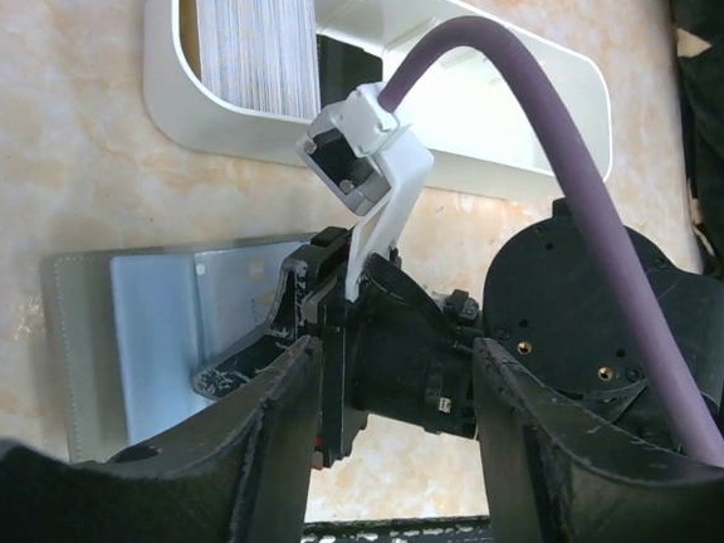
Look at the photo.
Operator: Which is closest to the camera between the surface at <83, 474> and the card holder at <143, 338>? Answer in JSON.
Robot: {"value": "surface at <83, 474>"}
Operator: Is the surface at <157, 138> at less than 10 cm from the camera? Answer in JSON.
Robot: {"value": false}
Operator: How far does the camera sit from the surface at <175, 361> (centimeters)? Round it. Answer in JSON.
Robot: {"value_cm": 30}
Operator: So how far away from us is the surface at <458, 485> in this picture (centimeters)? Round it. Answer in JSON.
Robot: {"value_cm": 41}
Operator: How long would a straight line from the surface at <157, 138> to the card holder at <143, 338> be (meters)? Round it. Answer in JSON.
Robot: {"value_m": 0.11}
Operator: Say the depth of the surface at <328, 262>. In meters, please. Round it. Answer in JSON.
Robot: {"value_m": 0.23}
